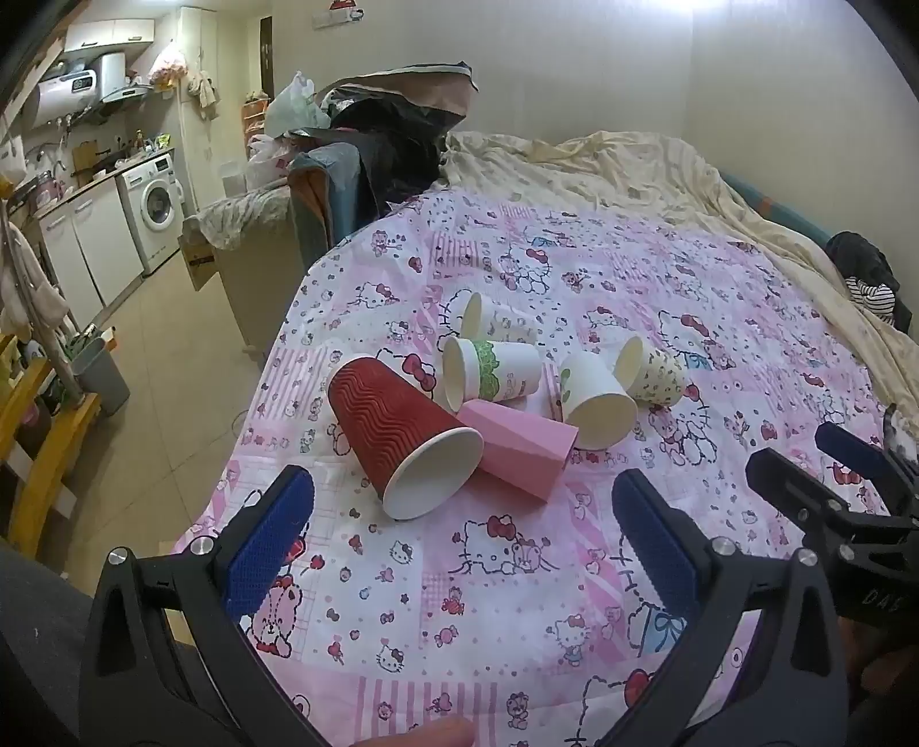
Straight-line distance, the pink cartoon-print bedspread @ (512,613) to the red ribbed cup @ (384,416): 16.6 cm.
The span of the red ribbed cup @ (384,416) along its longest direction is 13.2 cm.
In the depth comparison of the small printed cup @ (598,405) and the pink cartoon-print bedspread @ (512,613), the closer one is the pink cartoon-print bedspread.
